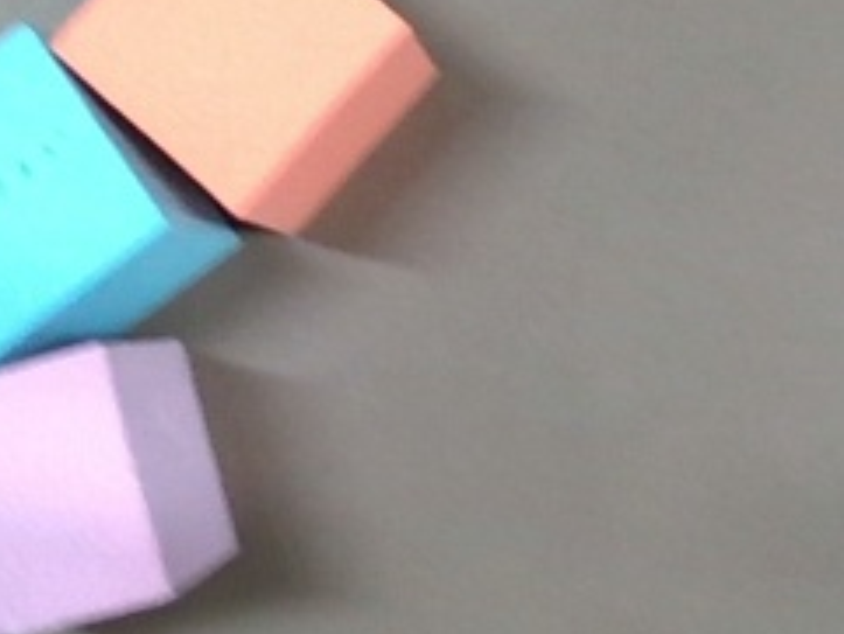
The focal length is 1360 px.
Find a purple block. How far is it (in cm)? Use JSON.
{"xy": [47, 488], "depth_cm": 30.5}
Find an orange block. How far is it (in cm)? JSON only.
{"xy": [232, 36], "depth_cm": 31.0}
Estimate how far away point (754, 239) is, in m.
0.368
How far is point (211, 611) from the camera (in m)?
0.366
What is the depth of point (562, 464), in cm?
36.6
